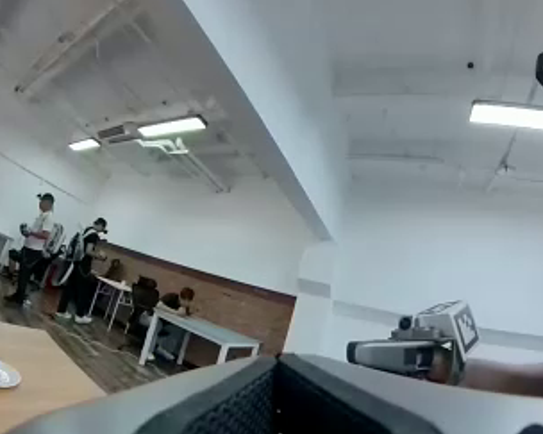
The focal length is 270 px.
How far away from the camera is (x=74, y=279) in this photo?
3.711 m

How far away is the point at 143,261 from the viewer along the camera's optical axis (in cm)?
466.8

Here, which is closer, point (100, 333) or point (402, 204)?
point (402, 204)

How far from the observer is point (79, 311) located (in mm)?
3774

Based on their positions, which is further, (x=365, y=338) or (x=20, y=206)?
(x=20, y=206)

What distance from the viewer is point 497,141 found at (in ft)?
7.581

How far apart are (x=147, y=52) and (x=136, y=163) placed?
2.914m

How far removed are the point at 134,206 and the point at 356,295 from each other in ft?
15.124

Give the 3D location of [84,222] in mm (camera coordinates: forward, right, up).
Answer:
(5943, -4643, -122)

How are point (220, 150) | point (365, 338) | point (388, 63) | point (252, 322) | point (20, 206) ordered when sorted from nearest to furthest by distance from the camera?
1. point (388, 63)
2. point (365, 338)
3. point (252, 322)
4. point (220, 150)
5. point (20, 206)

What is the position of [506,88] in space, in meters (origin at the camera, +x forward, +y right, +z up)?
(1.824, 2.082, 1.151)

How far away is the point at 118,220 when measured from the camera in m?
5.334

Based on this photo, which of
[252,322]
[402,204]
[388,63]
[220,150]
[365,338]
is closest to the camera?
[388,63]

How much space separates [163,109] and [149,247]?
243.3 centimetres

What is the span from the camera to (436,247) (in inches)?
108.42

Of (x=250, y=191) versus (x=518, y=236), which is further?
(x=250, y=191)

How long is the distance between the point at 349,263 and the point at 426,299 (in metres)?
0.951

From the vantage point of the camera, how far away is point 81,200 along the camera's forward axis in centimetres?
578.7

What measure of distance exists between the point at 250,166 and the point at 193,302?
2.246m

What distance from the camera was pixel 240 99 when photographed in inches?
53.58

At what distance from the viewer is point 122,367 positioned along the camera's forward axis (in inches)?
105.50

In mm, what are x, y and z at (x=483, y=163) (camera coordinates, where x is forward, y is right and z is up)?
(2602, 2411, 620)

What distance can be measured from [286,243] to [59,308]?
3723mm
